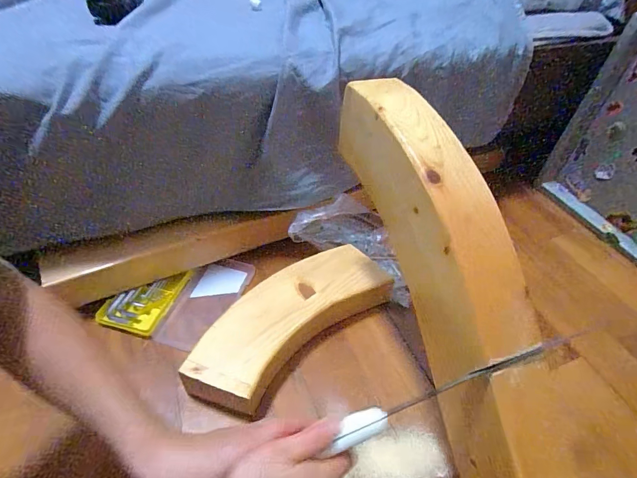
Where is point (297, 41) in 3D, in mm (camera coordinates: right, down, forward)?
(-32, -297, 562)

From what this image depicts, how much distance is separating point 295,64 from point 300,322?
1.234ft

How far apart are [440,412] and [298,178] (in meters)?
0.415

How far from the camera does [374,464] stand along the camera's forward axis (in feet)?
1.598

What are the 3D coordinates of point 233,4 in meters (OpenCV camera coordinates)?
(-0.149, -0.411, 0.653)

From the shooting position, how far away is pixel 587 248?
831 mm

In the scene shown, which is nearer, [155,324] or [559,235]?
[155,324]

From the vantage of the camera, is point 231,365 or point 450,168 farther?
point 231,365

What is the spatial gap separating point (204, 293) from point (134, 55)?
377mm

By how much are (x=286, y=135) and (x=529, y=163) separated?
2.215 ft

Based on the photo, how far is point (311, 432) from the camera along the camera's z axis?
0.305 m

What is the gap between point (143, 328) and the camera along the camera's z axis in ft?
1.968

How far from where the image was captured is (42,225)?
0.513m

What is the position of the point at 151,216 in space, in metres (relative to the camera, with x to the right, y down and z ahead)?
(-0.260, -0.035, 0.581)

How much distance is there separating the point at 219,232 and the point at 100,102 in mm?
268

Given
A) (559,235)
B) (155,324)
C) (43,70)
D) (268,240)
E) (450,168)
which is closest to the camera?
(450,168)

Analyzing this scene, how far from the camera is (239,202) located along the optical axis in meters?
0.619

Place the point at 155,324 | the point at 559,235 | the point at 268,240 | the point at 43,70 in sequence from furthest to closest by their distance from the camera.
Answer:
the point at 559,235
the point at 268,240
the point at 155,324
the point at 43,70

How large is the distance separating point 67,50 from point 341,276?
48.7 cm

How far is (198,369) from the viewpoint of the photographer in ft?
1.618

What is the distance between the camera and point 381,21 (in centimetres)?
62.9

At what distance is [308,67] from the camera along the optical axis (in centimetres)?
54.4

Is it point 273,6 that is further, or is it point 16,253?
point 273,6
